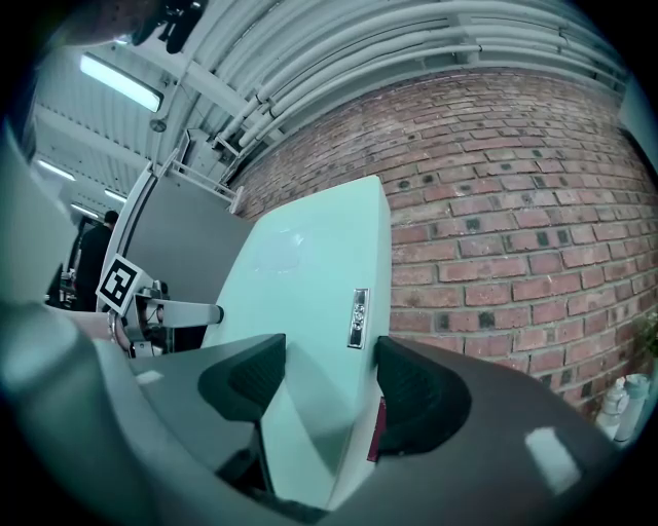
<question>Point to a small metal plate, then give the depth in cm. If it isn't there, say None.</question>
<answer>(358,316), 9 cm</answer>
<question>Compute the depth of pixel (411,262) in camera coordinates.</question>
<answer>38 cm</answer>
